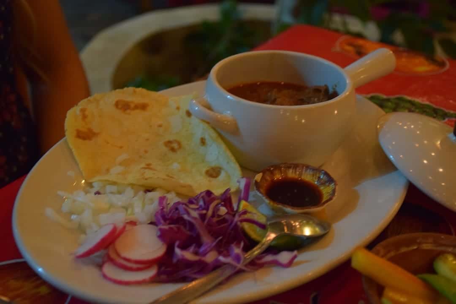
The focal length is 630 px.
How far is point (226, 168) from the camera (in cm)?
49.8
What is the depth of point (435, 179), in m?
0.450
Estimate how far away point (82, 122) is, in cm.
52.1
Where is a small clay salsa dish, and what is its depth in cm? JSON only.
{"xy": [295, 188], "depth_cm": 46.8}
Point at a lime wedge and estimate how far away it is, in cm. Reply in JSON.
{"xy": [261, 233], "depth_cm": 42.1}
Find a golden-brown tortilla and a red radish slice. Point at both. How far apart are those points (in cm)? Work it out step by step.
Golden-brown tortilla: at (148, 142), depth ≈ 52.8 cm
Red radish slice: at (127, 275), depth ≈ 38.3 cm
Gap in the image plane ≈ 8.3 cm
Depth gap = 52.8 − 38.3 = 14.5 cm
Distance = √(gap in the image plane² + depth gap²) = √(8.3² + 14.5²) = 16.7 cm
